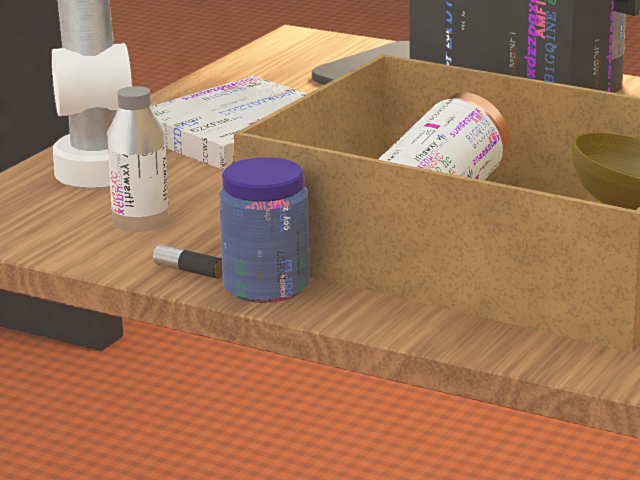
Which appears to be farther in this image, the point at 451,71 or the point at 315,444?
the point at 315,444

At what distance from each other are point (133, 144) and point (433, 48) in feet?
1.70

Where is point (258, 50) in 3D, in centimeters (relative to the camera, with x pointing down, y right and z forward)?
(-22.5, -7.3, 233.6)

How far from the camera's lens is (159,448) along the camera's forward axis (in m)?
2.92

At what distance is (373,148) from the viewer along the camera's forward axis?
6.331ft

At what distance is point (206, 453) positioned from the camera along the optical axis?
9.537 ft

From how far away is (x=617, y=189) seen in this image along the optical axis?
166.7cm

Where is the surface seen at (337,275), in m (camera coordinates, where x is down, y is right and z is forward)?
(0.031, 0.015, 1.709)

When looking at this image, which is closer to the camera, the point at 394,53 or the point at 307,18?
the point at 394,53

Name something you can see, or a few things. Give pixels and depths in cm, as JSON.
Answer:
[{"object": "jar", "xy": [264, 230], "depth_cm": 164.4}]

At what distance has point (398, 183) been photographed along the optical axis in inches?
64.64

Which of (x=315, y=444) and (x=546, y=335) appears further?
(x=315, y=444)

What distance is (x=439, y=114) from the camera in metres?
1.76

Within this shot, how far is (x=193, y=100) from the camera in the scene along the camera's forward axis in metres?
2.08

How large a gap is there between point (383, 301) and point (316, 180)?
118 mm

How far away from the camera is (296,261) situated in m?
1.67

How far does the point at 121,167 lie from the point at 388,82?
28.8 cm

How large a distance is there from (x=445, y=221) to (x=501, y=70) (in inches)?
14.13
